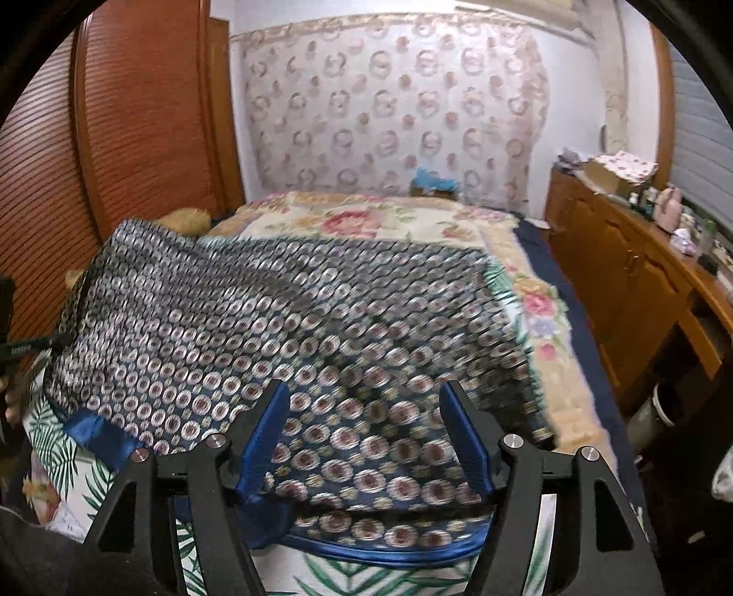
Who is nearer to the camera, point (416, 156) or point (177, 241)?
point (177, 241)
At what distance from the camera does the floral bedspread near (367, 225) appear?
113 centimetres
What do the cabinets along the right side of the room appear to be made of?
Wood.
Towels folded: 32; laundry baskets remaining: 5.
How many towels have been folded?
A total of 32 towels have been folded.
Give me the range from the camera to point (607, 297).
103 centimetres
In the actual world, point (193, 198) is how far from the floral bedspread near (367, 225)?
80 centimetres
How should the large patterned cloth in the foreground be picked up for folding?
Grasp it gently by its corners.
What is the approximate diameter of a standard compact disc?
About 12 centimetres.
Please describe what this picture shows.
The picture shows a bedroom in which a dark, circle-patterned cloth with a blue edge is spread over a bed, with black gripper jaws in the foreground.
